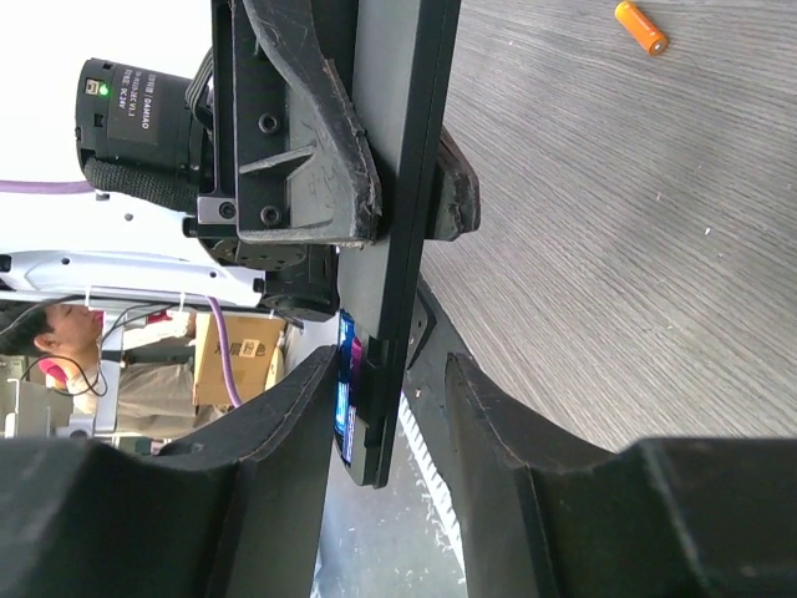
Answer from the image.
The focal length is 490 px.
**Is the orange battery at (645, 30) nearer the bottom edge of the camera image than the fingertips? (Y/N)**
N

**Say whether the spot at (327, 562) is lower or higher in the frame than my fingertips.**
lower

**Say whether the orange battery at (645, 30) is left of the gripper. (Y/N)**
N

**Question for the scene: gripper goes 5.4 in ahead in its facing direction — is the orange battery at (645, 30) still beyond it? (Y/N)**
Y

